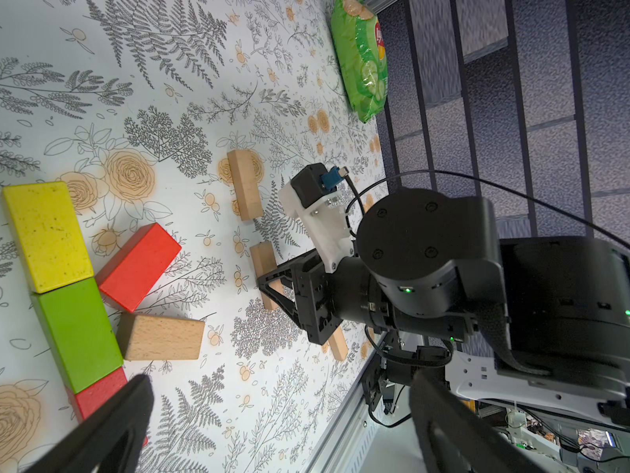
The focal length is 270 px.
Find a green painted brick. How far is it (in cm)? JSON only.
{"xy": [69, 309], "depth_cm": 16.2}
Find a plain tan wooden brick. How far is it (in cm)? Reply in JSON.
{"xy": [151, 337], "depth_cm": 19.6}
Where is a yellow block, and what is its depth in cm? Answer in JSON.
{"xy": [38, 207], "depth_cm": 15.5}
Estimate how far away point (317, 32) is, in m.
0.493
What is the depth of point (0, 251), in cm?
16.2
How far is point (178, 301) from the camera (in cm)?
24.4
